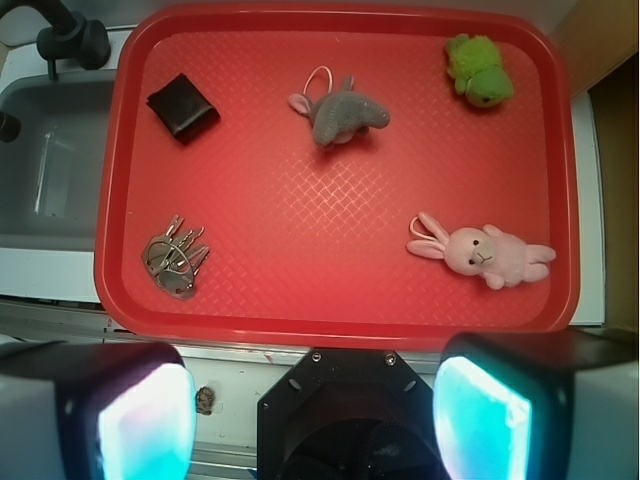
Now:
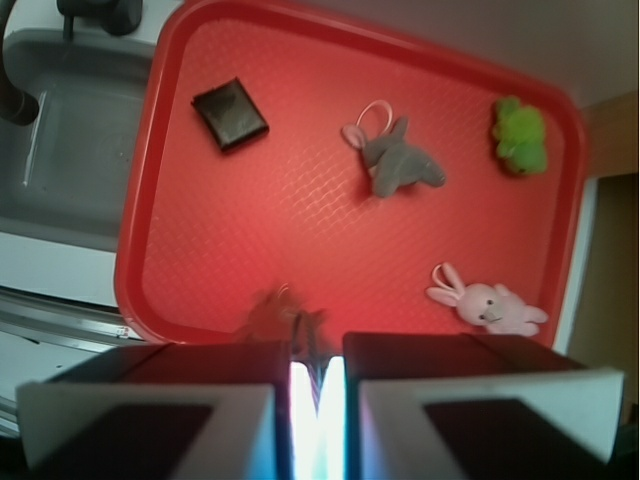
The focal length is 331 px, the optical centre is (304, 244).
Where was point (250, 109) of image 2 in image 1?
[196, 97]
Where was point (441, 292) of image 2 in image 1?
[423, 244]
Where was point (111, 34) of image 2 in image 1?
[88, 69]
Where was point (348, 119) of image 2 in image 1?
[293, 90]
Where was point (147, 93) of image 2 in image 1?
[112, 105]
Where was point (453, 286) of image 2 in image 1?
[435, 235]
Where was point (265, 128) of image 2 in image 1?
[212, 111]
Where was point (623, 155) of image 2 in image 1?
[600, 60]
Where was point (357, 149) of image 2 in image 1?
[305, 115]
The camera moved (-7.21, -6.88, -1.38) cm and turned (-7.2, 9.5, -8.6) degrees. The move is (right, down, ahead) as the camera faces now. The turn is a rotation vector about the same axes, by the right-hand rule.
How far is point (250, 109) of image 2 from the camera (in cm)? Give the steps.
In image 1: (196, 97)
Lens distortion: small
Without the rotation = (196, 97) rotated by (7.2, -9.5, 8.6) degrees = (151, 10)
Parallax in x = 151 - 250 = -99 px
Pixels from centre = 151 - 304 = -153 px
Depth = (focal length · move right - pixels from centre · move ahead) / parallax = (331 · (-7.21) - (-153) · (-1.38)) / (-99) = (-2386.51 - 211.14) / (-99) = -2597.65 / (-99) = 26.2 cm
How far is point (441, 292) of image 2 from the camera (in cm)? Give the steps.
In image 1: (423, 244)
Lens distortion: small
Without the rotation = (423, 244) rotated by (7.2, -9.5, 8.6) degrees = (366, 216)
Parallax in y = 216 - 292 = -76 px
Pixels from centre = 216 - 244 = -28 px
Depth = (focal length · move down - pixels from centre · move ahead) / parallax = (331 · (-6.88) - (-28) · (-1.38)) / (-76) = (-2277.28 - 38.64) / (-76) = -2315.92 / (-76) = 30.5 cm
